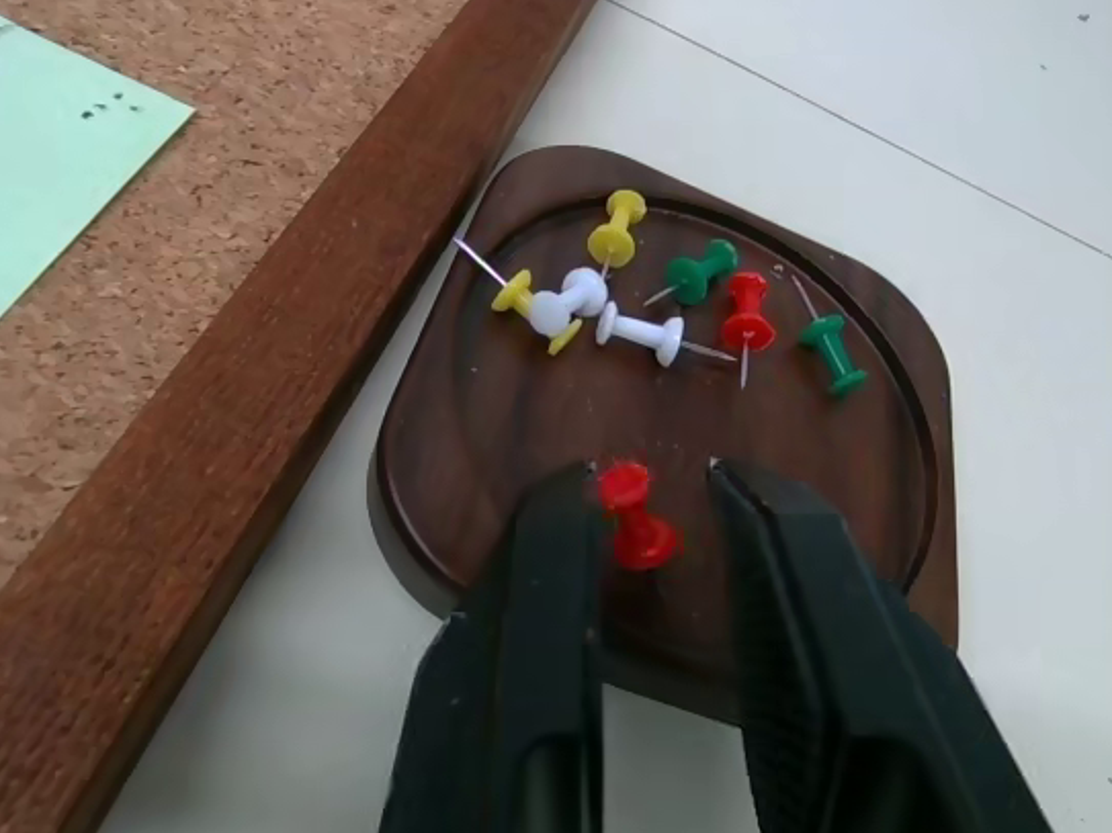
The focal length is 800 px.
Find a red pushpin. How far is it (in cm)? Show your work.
Pixel: (635, 510)
Edge pixels: (623, 462), (651, 568)
Size in pixels = sqrt((651 - 623)^2 + (568 - 462)^2) = 110 px
Real size ≈ 1.5 cm
Distance from the camera = focal length * real size / size in pixels = 800 * 1.5 / 110 = 10.9 cm
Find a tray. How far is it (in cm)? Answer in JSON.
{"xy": [869, 475], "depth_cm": 13.4}
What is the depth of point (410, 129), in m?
0.13
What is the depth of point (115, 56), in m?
0.12
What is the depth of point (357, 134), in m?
0.13
